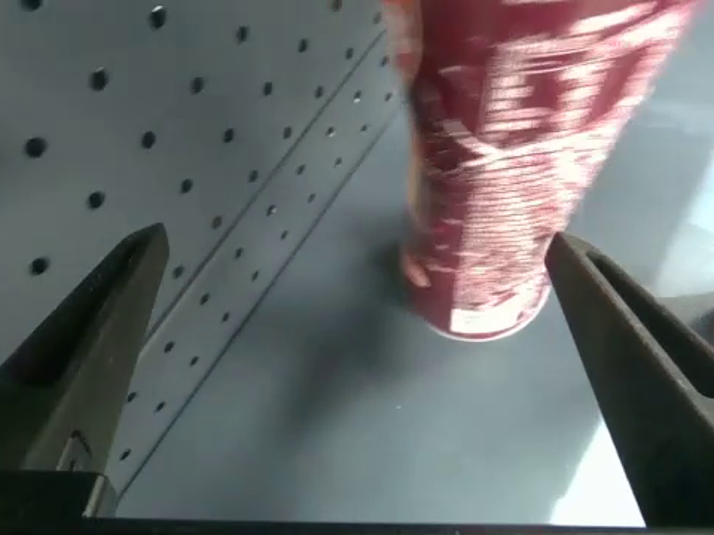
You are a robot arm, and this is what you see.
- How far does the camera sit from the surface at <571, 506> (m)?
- 0.184 meters.
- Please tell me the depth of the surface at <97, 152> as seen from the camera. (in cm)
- 13.2 centimeters.
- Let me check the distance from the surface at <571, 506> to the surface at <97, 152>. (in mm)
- 202 millimeters.
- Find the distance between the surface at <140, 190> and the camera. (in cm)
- 15.1 centimeters.
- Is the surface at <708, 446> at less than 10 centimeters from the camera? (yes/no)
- Yes.
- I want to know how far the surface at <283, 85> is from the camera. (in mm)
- 189 millimeters.
